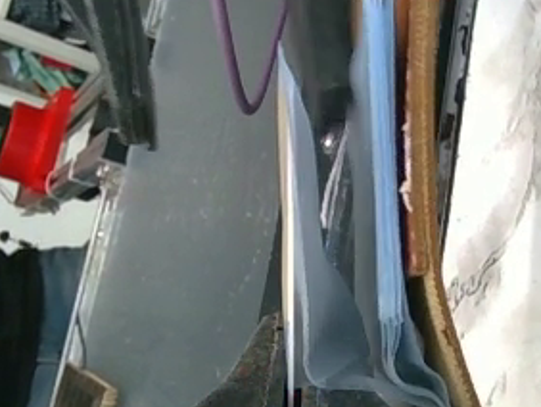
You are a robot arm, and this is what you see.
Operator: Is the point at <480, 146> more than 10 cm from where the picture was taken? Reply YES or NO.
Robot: YES
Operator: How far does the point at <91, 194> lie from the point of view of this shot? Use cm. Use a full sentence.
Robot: From where the picture was taken, the point at <91, 194> is about 100.1 cm away.
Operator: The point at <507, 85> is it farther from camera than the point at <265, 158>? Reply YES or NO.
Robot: NO
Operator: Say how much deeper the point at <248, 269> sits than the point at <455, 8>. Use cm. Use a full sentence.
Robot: The front-to-back separation from the point at <455, 8> back to the point at <248, 269> is 10.9 cm.
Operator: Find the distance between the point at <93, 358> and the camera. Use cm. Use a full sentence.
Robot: By my estimate, the point at <93, 358> is 70.9 cm from the camera.
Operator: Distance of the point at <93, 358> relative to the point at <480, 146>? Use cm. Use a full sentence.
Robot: A string stretched from the point at <480, 146> to the point at <93, 358> would measure 50.8 cm.
